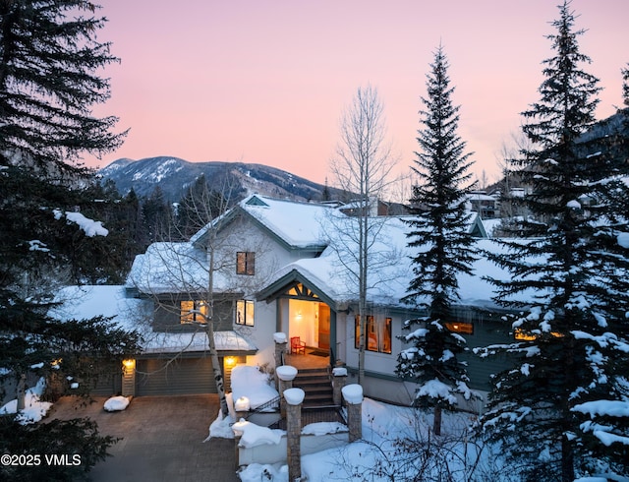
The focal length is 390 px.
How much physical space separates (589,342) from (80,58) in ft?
40.9

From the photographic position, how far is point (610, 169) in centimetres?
866

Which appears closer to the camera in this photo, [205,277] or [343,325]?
[343,325]

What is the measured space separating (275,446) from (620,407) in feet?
38.2

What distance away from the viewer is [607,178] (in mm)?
8781

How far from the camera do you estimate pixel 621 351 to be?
823cm

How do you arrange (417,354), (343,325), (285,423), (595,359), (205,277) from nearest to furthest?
(595,359), (417,354), (285,423), (343,325), (205,277)

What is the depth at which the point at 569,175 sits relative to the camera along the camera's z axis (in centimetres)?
898

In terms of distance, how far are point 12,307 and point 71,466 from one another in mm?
3227

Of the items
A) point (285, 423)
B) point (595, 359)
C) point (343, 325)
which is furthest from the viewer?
point (343, 325)

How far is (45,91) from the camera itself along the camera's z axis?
26.5 feet

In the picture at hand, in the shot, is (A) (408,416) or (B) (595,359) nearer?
(B) (595,359)

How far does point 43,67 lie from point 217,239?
1508 cm

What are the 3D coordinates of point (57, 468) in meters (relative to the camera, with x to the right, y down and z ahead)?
(-4.70, 4.16, 7.14)

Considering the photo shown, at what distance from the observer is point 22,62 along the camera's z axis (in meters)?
7.91

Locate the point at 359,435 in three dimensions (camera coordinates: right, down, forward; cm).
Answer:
(151, 657, 1321)

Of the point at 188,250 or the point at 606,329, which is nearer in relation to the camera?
the point at 606,329

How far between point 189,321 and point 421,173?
1134 centimetres

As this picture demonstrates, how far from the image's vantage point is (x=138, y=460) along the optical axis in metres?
14.1

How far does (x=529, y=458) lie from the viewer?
9.56 m

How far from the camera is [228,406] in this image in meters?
18.1

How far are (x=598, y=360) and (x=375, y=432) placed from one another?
7.81 m

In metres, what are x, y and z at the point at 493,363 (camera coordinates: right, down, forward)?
(6.40, 4.37, 13.93)
